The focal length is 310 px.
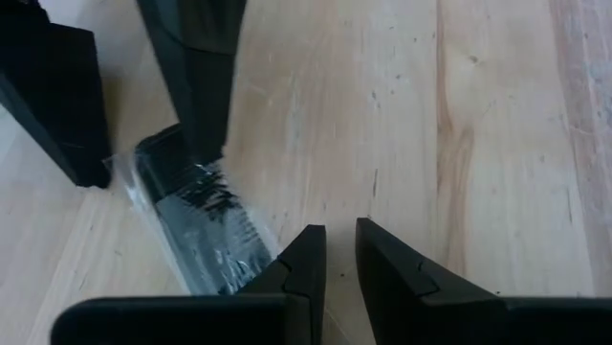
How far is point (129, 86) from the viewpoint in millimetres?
122

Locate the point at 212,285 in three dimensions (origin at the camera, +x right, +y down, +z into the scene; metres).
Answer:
(-0.028, 0.032, 0.091)

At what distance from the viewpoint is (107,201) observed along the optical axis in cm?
10.3

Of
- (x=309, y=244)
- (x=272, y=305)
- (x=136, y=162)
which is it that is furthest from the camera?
(x=136, y=162)

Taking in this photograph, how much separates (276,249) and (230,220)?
0.017 m

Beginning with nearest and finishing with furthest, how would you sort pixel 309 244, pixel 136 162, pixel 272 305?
pixel 272 305 → pixel 309 244 → pixel 136 162

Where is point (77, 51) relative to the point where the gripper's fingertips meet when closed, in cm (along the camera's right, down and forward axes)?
(-9.7, -6.6, 0.5)

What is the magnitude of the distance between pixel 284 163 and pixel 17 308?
10.2 centimetres

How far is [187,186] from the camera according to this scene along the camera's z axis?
0.100 m

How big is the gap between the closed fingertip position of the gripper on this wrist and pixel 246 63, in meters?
0.072

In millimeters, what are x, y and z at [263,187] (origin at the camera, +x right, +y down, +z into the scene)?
(-14, 3, 99)

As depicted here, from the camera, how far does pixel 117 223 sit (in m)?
0.101

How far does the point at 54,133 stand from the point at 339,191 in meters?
0.100

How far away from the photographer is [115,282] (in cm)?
9.7

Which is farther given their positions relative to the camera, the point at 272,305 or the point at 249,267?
the point at 249,267

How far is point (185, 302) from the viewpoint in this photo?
3.6 centimetres

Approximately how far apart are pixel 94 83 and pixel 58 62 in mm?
13

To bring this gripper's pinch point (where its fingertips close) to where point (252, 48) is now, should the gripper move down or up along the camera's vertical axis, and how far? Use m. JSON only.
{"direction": "up", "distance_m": 0.069}

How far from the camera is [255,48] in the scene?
121mm

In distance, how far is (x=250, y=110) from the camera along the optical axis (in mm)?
106

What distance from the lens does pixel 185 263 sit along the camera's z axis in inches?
3.71

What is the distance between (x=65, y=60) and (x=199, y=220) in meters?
0.080

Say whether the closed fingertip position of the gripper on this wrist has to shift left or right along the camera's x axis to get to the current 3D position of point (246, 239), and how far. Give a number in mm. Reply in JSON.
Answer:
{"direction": "left", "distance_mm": 29}

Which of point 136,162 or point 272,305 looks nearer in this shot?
point 272,305

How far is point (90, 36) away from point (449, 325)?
148 millimetres

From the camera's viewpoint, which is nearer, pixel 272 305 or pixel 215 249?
pixel 272 305

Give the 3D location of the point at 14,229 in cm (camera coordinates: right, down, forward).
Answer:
(-10.6, 1.9, 11.0)
